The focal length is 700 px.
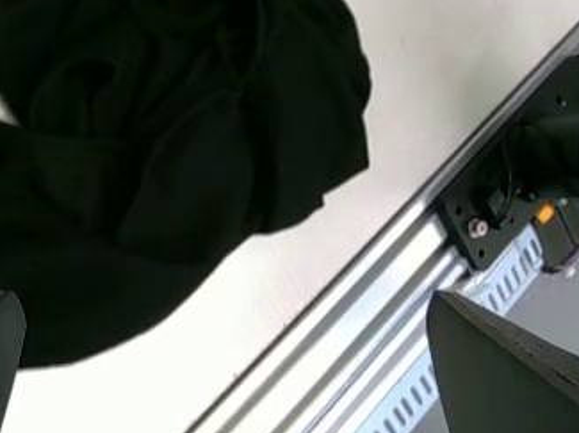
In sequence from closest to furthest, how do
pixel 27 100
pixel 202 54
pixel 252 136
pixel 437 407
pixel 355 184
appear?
pixel 27 100, pixel 202 54, pixel 252 136, pixel 355 184, pixel 437 407

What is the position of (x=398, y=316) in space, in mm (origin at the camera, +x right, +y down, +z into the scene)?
(75, 70, 494)

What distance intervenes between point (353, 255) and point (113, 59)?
21.6cm

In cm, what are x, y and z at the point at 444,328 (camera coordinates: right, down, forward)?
(3.1, 2.2, 14.3)

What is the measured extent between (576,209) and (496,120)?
0.389 ft

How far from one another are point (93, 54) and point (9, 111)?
0.054 metres

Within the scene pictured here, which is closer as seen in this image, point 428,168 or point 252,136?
point 252,136

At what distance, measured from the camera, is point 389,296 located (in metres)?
0.489

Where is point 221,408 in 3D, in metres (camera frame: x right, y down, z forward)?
(-0.041, 0.116, 0.416)

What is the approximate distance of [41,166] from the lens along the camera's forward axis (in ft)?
1.085

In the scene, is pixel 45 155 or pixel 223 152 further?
pixel 223 152

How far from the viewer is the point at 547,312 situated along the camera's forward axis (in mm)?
588

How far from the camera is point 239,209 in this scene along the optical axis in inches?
14.91

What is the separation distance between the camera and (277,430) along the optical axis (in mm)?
439

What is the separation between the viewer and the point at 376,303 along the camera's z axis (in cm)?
48.3

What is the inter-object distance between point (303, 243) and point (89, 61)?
183mm

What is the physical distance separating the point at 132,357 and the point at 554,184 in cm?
32.4

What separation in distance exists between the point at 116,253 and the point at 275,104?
0.119 m

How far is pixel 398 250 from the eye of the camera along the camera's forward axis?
1.618 feet

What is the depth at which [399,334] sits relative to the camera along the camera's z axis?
1.623 ft

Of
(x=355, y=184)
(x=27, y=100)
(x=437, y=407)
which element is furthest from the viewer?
(x=437, y=407)

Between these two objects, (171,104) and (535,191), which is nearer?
(171,104)

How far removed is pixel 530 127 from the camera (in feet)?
1.752
